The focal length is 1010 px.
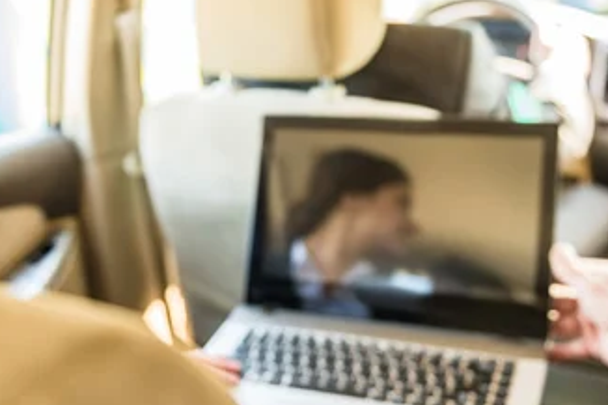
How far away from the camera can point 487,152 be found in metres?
1.55

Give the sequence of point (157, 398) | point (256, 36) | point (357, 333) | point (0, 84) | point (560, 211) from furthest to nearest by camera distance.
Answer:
point (560, 211) → point (0, 84) → point (256, 36) → point (357, 333) → point (157, 398)

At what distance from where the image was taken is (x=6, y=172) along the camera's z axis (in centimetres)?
224

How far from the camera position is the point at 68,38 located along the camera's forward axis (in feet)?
8.27

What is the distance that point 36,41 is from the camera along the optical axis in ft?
8.41

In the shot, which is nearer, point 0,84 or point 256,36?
point 256,36

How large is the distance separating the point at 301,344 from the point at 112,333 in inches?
46.6

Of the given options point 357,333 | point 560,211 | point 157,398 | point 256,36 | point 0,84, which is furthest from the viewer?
point 560,211

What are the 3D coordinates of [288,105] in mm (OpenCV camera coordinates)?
(-29, -179, 1867)

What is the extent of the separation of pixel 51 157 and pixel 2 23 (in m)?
0.36

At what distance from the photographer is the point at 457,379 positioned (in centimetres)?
142

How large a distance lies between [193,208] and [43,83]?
2.46 feet

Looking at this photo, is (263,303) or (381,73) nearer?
(263,303)

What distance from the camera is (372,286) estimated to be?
1.62 meters

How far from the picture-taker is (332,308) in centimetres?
164

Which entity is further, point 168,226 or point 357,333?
point 168,226

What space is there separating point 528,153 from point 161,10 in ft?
5.03

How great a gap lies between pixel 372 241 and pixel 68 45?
48.4 inches

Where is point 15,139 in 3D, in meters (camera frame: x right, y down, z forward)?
(-0.69, -0.15, 2.37)

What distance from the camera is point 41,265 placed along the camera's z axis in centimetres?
236

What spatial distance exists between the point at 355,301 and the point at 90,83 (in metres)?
1.16

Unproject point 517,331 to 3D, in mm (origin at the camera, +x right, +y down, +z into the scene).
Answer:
(316, 190, 1543)

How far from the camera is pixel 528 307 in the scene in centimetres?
154
